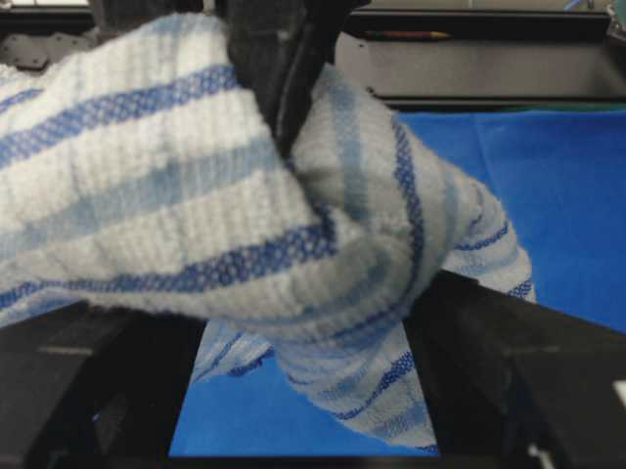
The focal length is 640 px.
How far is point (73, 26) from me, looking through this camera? roughly 69.3 cm
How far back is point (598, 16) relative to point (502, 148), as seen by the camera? roughly 14.7 cm
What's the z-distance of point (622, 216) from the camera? roughly 50.2 cm
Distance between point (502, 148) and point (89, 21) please roughly 46.0 cm
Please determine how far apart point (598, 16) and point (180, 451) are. roughly 63.8 cm
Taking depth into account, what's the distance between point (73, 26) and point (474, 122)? roughly 44.2 cm
